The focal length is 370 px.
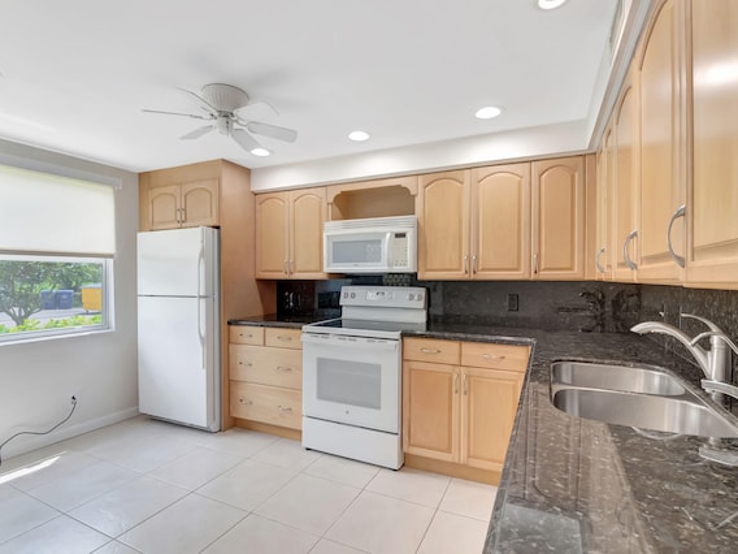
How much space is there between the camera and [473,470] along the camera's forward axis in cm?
241

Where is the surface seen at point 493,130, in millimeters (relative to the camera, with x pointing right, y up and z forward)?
(852, 1001, 2522)

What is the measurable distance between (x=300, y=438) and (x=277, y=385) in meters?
0.47

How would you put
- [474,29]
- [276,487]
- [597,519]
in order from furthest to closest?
[276,487] → [474,29] → [597,519]

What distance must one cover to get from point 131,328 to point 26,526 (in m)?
1.76

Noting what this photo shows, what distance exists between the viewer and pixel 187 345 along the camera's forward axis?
310 cm

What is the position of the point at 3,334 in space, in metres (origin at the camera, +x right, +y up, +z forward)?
(-2.67, -0.42, 2.74)

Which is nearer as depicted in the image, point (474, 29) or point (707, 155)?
point (707, 155)

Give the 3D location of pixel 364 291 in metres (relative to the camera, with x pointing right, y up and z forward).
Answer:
(-0.04, -0.13, 3.14)

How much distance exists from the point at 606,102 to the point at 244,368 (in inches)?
120

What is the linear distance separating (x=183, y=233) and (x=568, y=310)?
3090mm

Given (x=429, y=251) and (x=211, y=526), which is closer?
(x=211, y=526)

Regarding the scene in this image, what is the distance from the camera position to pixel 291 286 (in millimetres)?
3716

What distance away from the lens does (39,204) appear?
2.84 m

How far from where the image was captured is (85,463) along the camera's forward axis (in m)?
2.61

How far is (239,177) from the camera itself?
10.8 ft

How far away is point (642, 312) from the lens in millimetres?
2376

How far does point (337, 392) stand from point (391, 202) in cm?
163

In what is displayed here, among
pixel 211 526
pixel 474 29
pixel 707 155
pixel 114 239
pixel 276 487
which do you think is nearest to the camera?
pixel 707 155

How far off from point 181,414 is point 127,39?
2745 mm

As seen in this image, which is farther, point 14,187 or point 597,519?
point 14,187

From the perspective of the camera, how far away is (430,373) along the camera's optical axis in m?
2.47

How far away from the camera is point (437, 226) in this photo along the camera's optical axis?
277 centimetres
